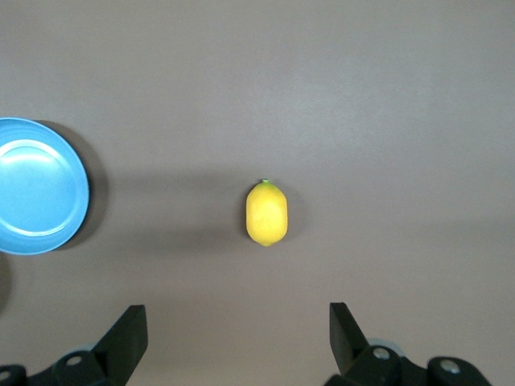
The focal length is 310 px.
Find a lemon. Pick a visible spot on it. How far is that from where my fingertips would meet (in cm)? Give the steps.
Where the fingertips would meet: at (238, 307), depth ~ 16.4 cm
Lemon: at (266, 212), depth ~ 40.5 cm
Ahead = object depth - fingertip depth = 40.5 - 16.4 = 24.1 cm
Right of the fingertips ~ 2.0 cm
Down from the fingertips ~ -3.6 cm
Straight-line distance = sqrt(ahead**2 + right**2 + down**2) = sqrt(24.1**2 + 2.0**2 + (-3.6)**2) = 24.4 cm
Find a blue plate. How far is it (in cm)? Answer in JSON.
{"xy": [36, 185], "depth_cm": 45.4}
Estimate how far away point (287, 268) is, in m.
0.481
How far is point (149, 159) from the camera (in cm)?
45.6
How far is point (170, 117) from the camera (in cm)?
44.6
